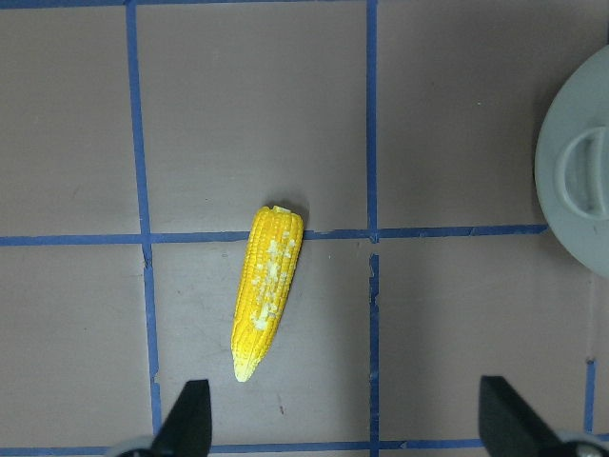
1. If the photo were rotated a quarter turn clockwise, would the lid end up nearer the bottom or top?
Bottom.
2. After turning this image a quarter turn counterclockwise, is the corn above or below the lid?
Below.
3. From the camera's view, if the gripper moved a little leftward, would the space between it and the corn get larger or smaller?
Smaller.
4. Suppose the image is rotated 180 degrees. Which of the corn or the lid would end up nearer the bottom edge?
The lid.
